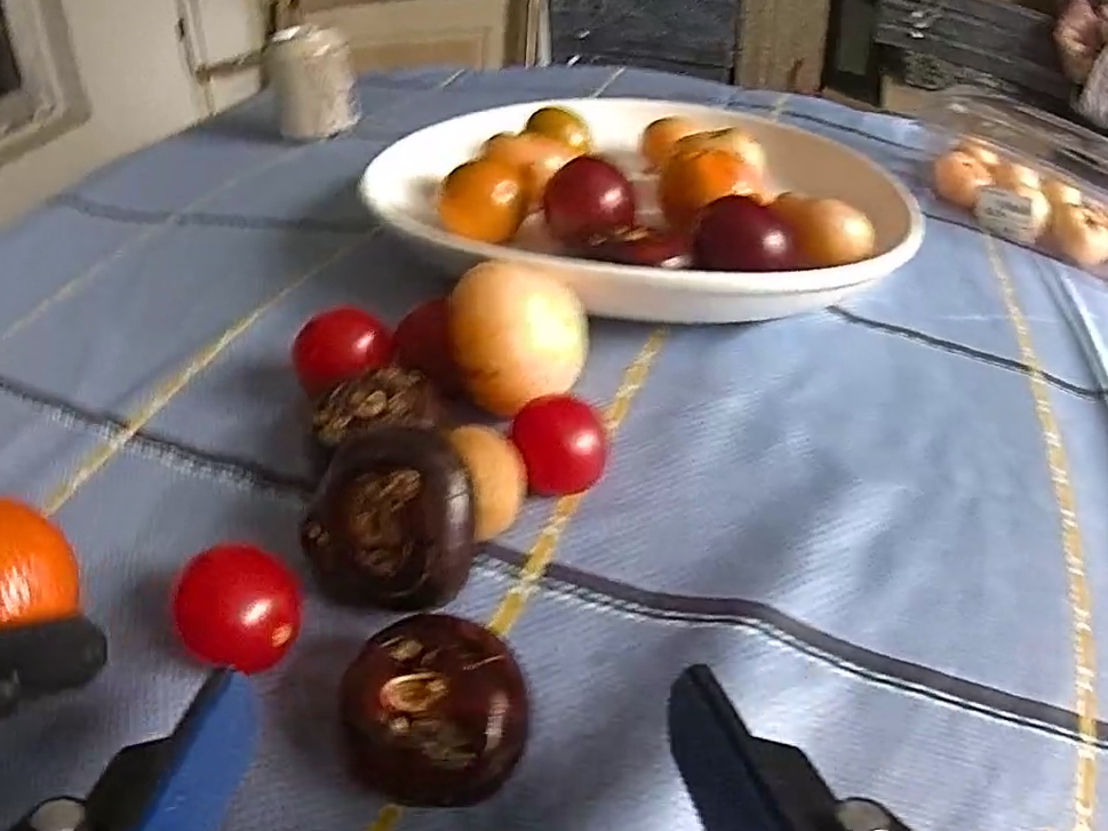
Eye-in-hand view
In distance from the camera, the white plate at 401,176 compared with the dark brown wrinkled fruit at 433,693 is farther.
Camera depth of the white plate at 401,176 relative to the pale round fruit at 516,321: farther.
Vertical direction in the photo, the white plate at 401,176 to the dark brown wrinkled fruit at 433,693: down.
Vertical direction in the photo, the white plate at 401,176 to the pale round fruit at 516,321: down.
